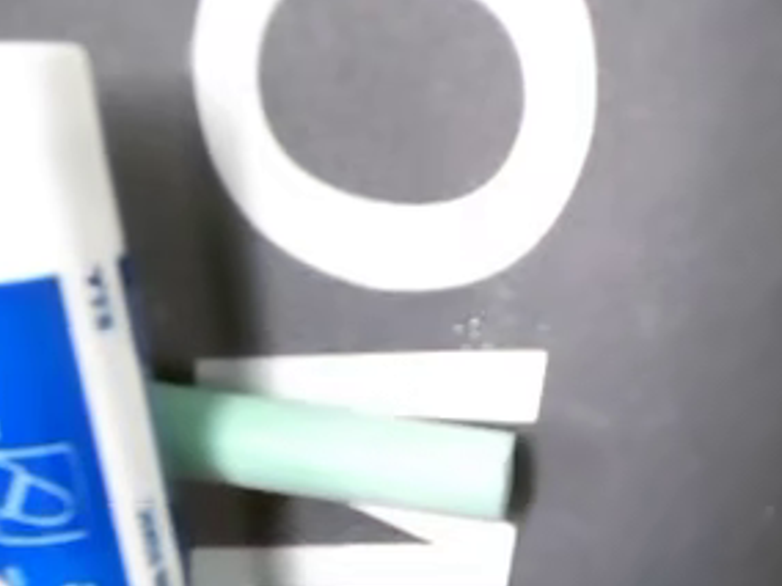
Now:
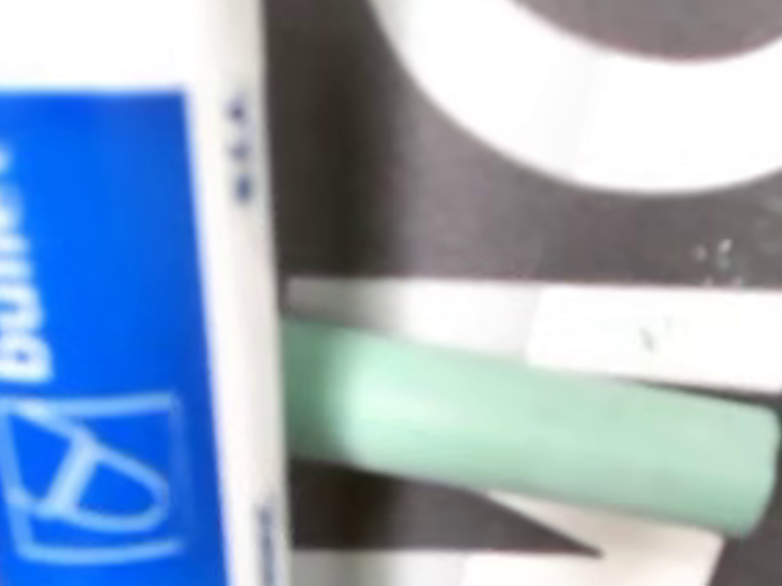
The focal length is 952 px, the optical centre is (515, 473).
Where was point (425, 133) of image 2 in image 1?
[270, 263]
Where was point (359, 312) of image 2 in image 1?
[244, 380]
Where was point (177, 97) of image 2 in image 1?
[53, 278]
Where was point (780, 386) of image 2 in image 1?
[533, 418]
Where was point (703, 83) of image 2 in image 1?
[440, 219]
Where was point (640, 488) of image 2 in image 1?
[415, 491]
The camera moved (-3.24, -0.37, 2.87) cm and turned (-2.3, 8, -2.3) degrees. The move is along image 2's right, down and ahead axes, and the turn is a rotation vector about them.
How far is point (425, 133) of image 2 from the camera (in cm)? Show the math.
Match in image 1: (270, 263)
Lens distortion: small
Corrected for the turn = (270, 263) rotated by (2.3, -8, 2.3) degrees = (129, 198)
Disparity in x = 129 - 425 = -296 px
Pixels from centre = 129 - 515 = -386 px
Depth = (focal length * move right - pixels from centre * move ahead) / disparity = (952 * (-3.24) - (-386) * 2.87) / (-296) = (-3084.48 - (-1107.82)) / (-296) = -1976.66 / (-296) = 6.7 cm
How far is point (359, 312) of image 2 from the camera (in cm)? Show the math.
Match in image 1: (244, 380)
Lens distortion: small
Corrected for the turn = (244, 380) rotated by (2.3, -8, 2.3) degrees = (97, 321)
Disparity in x = 97 - 359 = -262 px
Pixels from centre = 97 - 515 = -418 px
Depth = (focal length * move right - pixels from centre * move ahead) / disparity = (952 * (-3.24) - (-418) * 2.87) / (-262) = (-3084.48 - (-1199.66)) / (-262) = -1884.82 / (-262) = 7.2 cm
